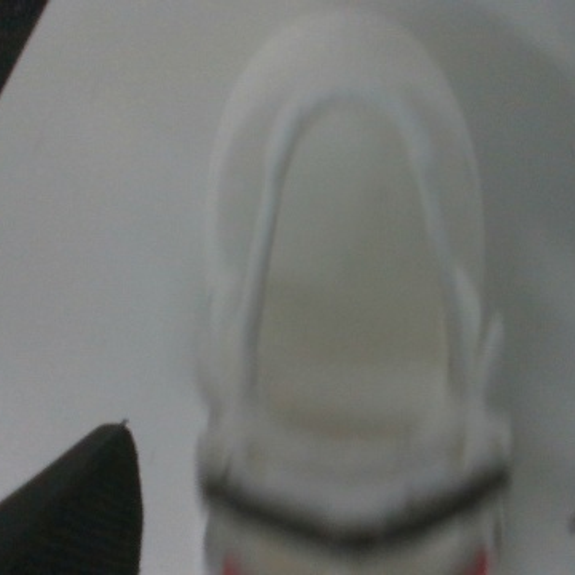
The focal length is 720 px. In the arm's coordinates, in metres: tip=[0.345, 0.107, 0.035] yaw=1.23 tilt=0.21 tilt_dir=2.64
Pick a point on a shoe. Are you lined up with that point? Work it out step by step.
Shoe: at (344, 304)
Spot straight below the gripper: (354, 399)
Gap right in the picture ~ -0.001 m
Gap up in the picture ~ 0.021 m
Picture right, in the arm's axes = (cos(yaw), sin(yaw)) = (cos(1.23), sin(1.23)) = (0.334, 0.942)
Picture up, in the arm's axes = (-sin(yaw), cos(yaw)) = (-0.942, 0.334)
Move = gap right * picture right + gap up * picture up = -0.001 * (0.334, 0.942) + 0.021 * (-0.942, 0.334) = (-0.020, 0.006) m
Target = tip + move = (0.345, 0.107) + (-0.020, 0.006) = (0.325, 0.113) m
Distance to move = sqrt((-0.020)**2 + 0.006**2) = 0.021 m
Lined up (within 0.02 m)? 0.021 >= 0.02, so no
